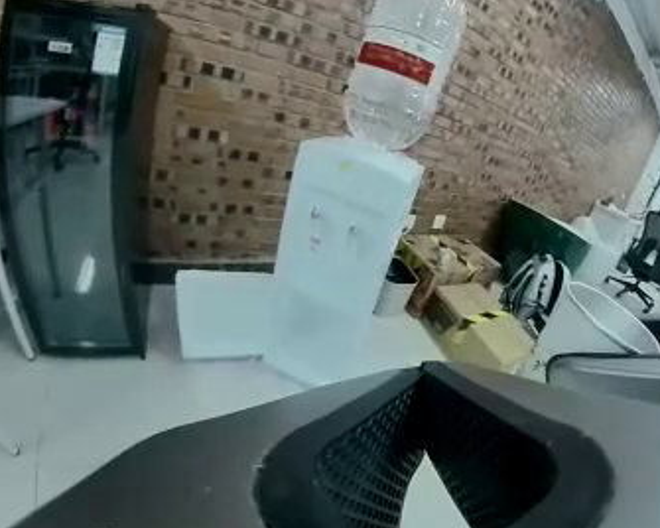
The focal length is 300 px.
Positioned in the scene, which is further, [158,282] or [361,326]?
[158,282]

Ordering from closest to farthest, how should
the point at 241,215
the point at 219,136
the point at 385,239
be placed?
1. the point at 385,239
2. the point at 219,136
3. the point at 241,215

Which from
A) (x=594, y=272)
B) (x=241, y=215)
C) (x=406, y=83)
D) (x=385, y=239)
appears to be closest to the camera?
(x=406, y=83)

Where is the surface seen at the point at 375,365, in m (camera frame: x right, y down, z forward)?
(0.173, 0.421, 1.217)

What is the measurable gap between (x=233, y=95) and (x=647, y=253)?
3519 mm

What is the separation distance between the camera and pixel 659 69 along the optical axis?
4.950 feet

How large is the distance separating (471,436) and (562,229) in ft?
6.296

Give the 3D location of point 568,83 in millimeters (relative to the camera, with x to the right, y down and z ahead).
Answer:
(1628, -1236, 1381)

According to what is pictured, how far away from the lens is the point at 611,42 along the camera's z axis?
1.241m

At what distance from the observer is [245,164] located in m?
1.155

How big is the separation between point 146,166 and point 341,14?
35.18 inches

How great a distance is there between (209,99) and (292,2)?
453 mm

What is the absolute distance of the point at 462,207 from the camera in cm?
171.5

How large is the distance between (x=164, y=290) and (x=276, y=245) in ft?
1.737

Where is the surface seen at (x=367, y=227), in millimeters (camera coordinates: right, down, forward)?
(89, -87, 713)

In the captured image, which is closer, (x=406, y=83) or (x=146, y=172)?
(x=406, y=83)

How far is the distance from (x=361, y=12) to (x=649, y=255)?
10.575 ft

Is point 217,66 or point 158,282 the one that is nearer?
point 217,66

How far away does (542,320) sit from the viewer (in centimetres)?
111.4

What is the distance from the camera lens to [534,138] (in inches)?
62.46

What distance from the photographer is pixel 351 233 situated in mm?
741

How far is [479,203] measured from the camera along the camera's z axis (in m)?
1.758

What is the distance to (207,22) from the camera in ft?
2.611
